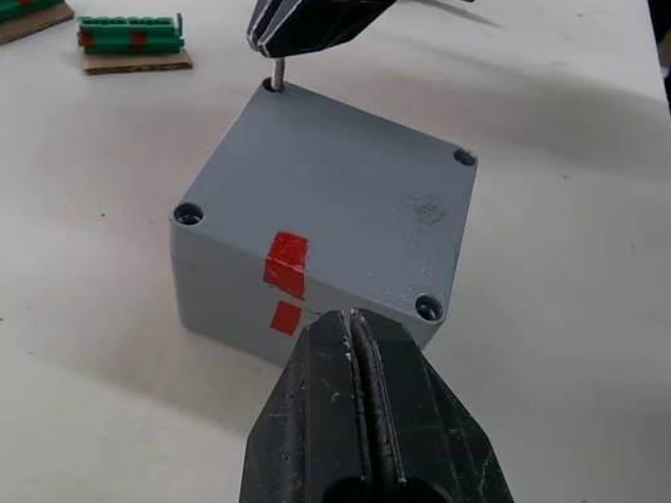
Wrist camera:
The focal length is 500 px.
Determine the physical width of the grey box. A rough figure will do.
Just about 3 in.
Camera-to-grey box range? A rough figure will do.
It's 6 in away.
